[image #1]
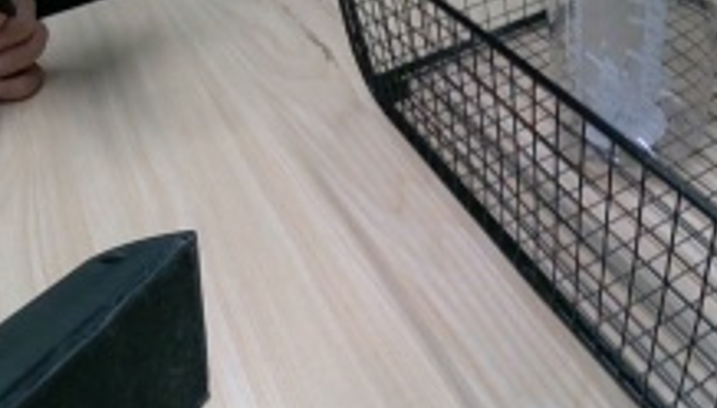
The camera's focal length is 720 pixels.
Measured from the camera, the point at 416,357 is 274 mm away.
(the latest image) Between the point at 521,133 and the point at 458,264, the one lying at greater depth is the point at 521,133.
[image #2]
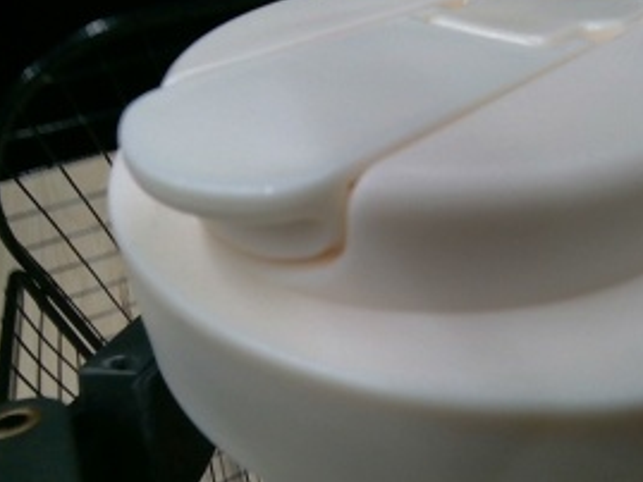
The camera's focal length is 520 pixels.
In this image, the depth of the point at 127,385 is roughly 69 mm.
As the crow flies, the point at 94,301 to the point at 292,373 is 289 mm.
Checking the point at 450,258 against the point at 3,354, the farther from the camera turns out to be the point at 3,354.
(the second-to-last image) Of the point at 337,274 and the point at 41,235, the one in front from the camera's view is the point at 337,274.
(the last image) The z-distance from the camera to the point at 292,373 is 51 mm.
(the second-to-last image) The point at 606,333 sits 261 mm from the camera.
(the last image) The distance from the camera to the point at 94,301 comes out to 311 mm.
